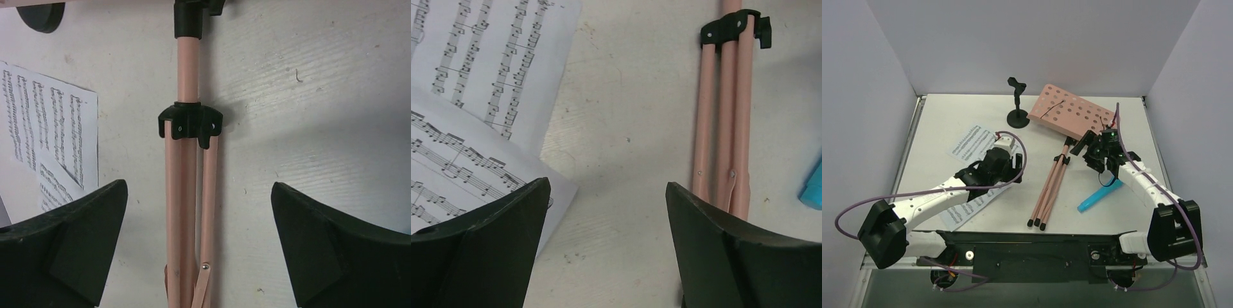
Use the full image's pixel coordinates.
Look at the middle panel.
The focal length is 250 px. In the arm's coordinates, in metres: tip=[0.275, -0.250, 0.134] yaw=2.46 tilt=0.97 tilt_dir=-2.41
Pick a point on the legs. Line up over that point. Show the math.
Legs: pixel (724, 128)
Spot straight below the gripper: (586, 180)
Error right in the image ≈ 0.142 m
Error up in the image ≈ 0.057 m
Image right, in the arm's axes = (cos(yaw), sin(yaw)) = (cos(2.46), sin(2.46)) = (-0.777, 0.630)
Image up, in the arm's axes = (-sin(yaw), cos(yaw)) = (-0.630, -0.777)
Move = error right * image right + error up * image up = 0.142 * (-0.777, 0.630) + 0.057 * (-0.630, -0.777) = (-0.146, 0.045) m
Target = tip + move = (0.275, -0.250) + (-0.146, 0.045) = (0.129, -0.205) m
Distance to move = sqrt((-0.146)^2 + 0.045^2) = 0.153 m
Already lined up (within 0.02 m)? 0.153 >= 0.02, so no
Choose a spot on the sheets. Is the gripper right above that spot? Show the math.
Sheets: pixel (481, 77)
Spot straight below the gripper: (586, 180)
Error right in the image ≈ -0.106 m
Error up in the image ≈ 0.101 m
Image right, in the arm's axes = (cos(yaw), sin(yaw)) = (cos(2.46), sin(2.46)) = (-0.777, 0.630)
Image up, in the arm's axes = (-sin(yaw), cos(yaw)) = (-0.630, -0.777)
Move = error right * image right + error up * image up = -0.106 * (-0.777, 0.630) + 0.101 * (-0.630, -0.777) = (0.019, -0.145) m
Target = tip + move = (0.275, -0.250) + (0.019, -0.145) = (0.294, -0.395) m
Distance to move = sqrt(0.019^2 + (-0.145)^2) = 0.146 m
Lined up (within 0.02 m)? 0.146 >= 0.02, so no
